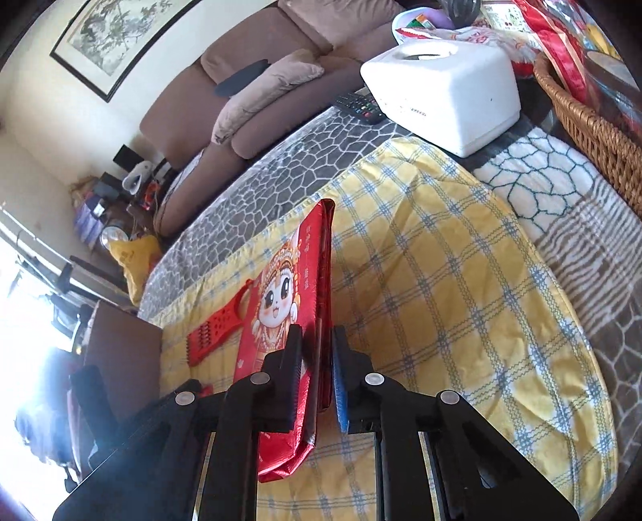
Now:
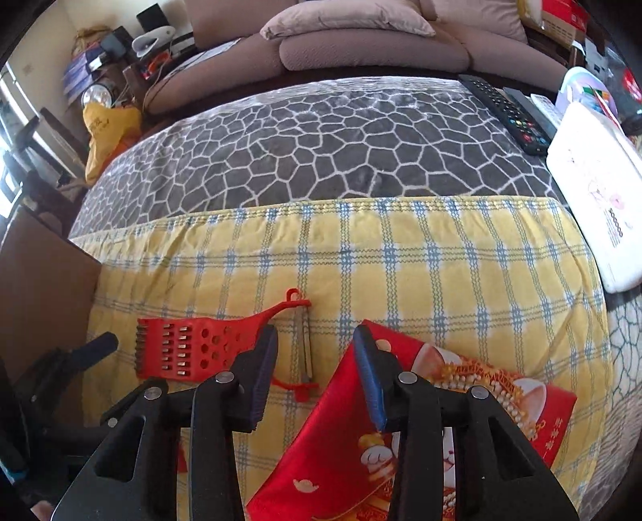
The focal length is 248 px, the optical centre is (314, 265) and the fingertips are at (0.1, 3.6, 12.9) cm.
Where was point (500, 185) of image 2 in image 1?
[350, 162]
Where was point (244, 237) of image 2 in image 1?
[227, 271]
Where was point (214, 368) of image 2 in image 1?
[220, 331]
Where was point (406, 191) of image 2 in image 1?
[294, 205]
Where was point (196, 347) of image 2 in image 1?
[212, 328]
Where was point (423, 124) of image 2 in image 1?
[306, 158]
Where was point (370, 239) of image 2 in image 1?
[276, 240]
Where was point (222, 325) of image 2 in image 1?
[221, 311]
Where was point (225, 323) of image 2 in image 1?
[222, 309]
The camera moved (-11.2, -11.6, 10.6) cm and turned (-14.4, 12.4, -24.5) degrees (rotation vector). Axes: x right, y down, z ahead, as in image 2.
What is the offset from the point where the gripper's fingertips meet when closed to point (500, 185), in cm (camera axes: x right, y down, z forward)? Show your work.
In image 1: (350, 162)
Lens distortion: too large to triangulate
Depth by eye ≈ 16.6 cm
Right of the camera ≈ 16.6 cm
Down from the camera ≈ -7.1 cm
Offset = (right, down, depth) − fingertips = (16.6, -7.1, 16.6) − (0.1, 3.6, 12.9) = (16.5, -10.7, 3.7) cm
Would closing now pinch that exact spot? no
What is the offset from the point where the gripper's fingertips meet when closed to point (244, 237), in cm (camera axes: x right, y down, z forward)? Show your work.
In image 1: (227, 271)
Lens distortion: small
With the camera's turn undone = (227, 271) rotated by (14.4, -12.4, 24.5) degrees = (177, 151)
Disparity in y = 151 − 237 = -86 px
Pixels from centre = 151 − 265 = -114 px
Depth = (focal length × move down − pixels from centre × move ahead) / disparity = (248 × (-11.6) − (-114) × 10.6) / (-86) = (-2876.8 − (-1208.4)) / (-86) = -1668.4 / (-86) = 19.4 cm
Right of the camera ≈ -5.7 cm
Down from the camera ≈ -2.3 cm
Offset = (right, down, depth) − fingertips = (-5.7, -2.3, 19.4) − (0.1, 3.6, 12.9) = (-5.8, -5.9, 6.5) cm
Would closing now pinch that exact spot? no
